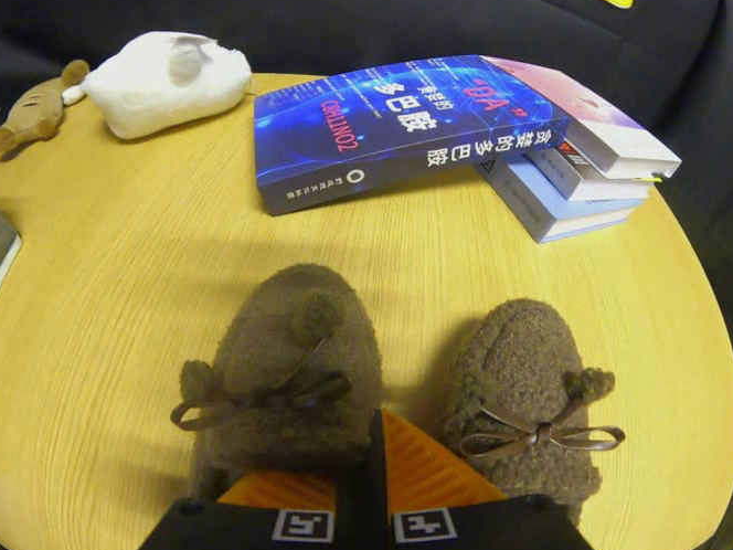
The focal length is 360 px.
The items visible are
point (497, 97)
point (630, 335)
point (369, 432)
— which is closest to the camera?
point (369, 432)

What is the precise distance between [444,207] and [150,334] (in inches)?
9.97

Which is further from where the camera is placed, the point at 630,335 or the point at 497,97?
the point at 497,97

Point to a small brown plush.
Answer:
(36, 117)

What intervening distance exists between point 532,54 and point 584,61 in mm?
110

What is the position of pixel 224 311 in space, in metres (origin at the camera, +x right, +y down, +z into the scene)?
(-0.092, 0.028, 0.222)

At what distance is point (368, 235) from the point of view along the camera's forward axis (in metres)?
0.270

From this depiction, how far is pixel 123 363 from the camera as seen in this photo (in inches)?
7.52

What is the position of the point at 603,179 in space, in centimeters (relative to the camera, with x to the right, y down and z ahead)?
(20.7, -9.5, 25.8)

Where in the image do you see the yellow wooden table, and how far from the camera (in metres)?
[125,279], 0.229 metres

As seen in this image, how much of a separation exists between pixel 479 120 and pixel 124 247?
0.308 m

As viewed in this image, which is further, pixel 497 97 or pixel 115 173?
pixel 115 173

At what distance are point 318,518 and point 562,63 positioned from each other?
0.728 meters

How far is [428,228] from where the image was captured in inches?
11.08

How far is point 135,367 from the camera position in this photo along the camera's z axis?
0.191 m

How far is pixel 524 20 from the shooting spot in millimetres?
400

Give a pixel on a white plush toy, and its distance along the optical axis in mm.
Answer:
(167, 85), 272 mm

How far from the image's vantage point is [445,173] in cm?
32.9

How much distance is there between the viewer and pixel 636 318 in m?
0.247

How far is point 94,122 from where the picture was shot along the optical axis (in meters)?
0.372
